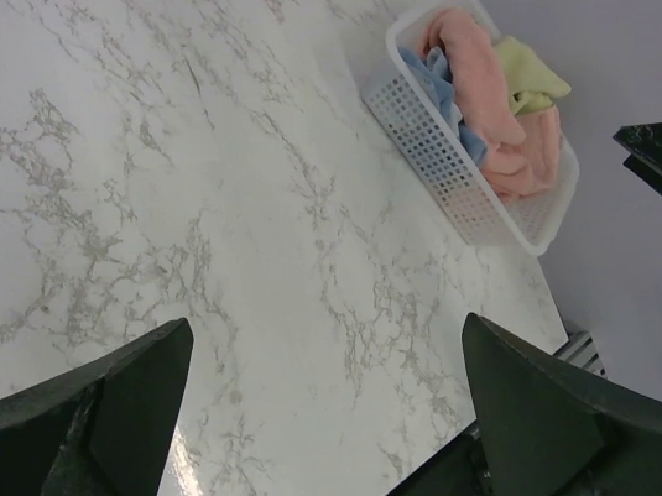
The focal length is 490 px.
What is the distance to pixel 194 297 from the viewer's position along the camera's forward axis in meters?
0.45

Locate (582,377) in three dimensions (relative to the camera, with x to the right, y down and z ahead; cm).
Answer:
(4.8, 2.5, 9.3)

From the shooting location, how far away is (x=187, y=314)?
0.44 m

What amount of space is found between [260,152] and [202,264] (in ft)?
0.49

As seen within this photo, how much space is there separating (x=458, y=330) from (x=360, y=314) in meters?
0.17

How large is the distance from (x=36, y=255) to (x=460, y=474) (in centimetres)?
51.6

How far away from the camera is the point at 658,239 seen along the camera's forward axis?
29.31 inches

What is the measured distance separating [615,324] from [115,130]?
2.683 feet

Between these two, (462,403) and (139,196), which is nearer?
(139,196)

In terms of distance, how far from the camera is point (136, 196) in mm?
443

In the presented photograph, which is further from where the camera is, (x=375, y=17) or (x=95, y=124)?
(x=375, y=17)

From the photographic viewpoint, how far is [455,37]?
0.63 metres

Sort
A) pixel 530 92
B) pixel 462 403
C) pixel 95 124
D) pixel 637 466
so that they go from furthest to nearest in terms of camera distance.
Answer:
pixel 530 92
pixel 462 403
pixel 95 124
pixel 637 466

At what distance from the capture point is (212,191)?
0.49 metres

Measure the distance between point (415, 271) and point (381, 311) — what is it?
0.281ft

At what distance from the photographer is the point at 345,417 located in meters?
0.51

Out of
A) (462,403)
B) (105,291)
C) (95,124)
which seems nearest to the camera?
(105,291)

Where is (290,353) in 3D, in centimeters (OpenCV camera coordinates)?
(-4.2, 10.8, 49.3)

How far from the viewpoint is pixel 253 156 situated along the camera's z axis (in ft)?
1.75

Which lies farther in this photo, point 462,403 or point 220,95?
point 462,403

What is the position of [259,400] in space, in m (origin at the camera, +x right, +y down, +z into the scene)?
(-0.069, 0.146, 0.459)

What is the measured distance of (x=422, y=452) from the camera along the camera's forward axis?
560mm

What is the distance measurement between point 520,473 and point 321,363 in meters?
0.42
